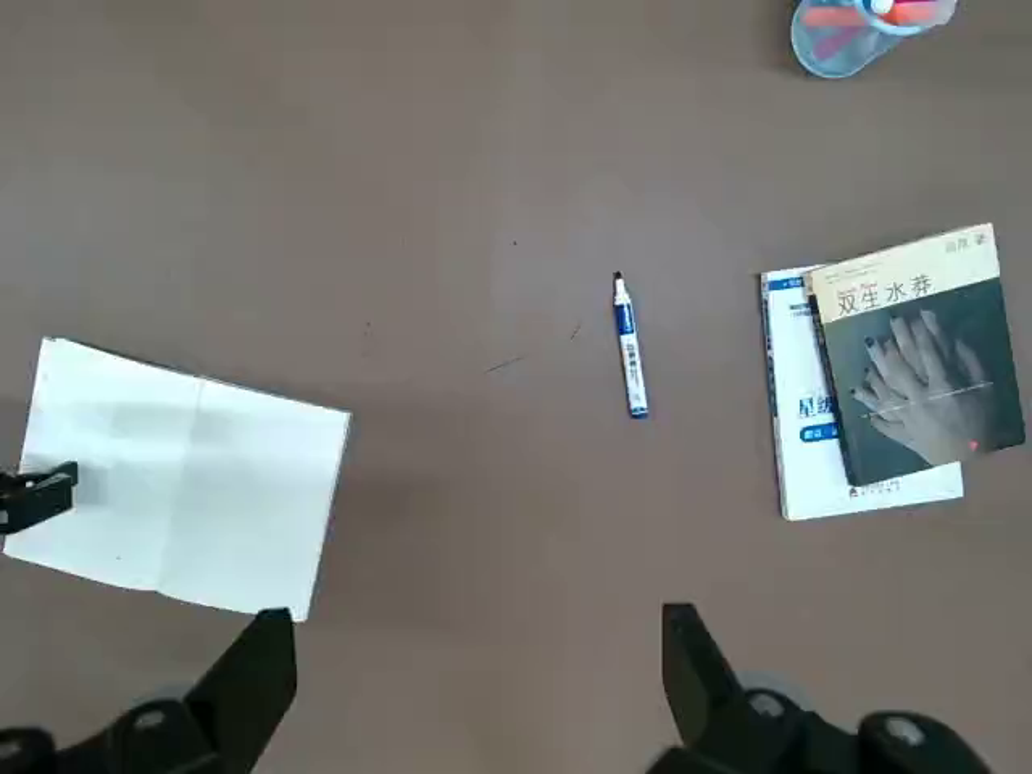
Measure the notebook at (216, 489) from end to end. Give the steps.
Real size: about 28.9 cm
Endpoints: (24, 448), (328, 514)
Size in the image = sqrt((328 - 24)^2 + (514 - 448)^2) = 311 px
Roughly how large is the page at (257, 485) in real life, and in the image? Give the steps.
Real size: about 20.9 cm
Endpoints: (230, 609), (278, 397)
Size in the image = sqrt((278 - 230)^2 + (609 - 397)^2) = 217 px
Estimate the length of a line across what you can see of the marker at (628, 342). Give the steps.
Real size: about 13.8 cm
Endpoints: (618, 271), (639, 418)
Size in the image = sqrt((639 - 618)^2 + (418 - 271)^2) = 148 px
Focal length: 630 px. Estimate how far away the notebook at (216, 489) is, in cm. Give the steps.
Distance from the camera = focal length * real size / size in the image = 630 * 28.9 / 311 = 58.5 cm
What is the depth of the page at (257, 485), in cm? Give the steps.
Distance from the camera = focal length * real size / size in the image = 630 * 20.9 / 217 = 60.7 cm
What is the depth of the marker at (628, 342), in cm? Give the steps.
Distance from the camera = focal length * real size / size in the image = 630 * 13.8 / 148 = 58.7 cm
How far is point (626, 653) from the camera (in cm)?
61.6
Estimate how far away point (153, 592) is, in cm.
59.6
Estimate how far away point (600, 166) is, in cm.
57.4
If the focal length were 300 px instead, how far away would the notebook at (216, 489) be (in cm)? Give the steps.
Distance from the camera = focal length * real size / size in the image = 300 * 28.9 / 311 = 27.9 cm
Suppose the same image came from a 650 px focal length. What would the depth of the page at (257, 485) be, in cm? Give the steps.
Distance from the camera = focal length * real size / size in the image = 650 * 20.9 / 217 = 62.6 cm
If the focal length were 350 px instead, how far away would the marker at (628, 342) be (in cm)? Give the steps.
Distance from the camera = focal length * real size / size in the image = 350 * 13.8 / 148 = 32.6 cm
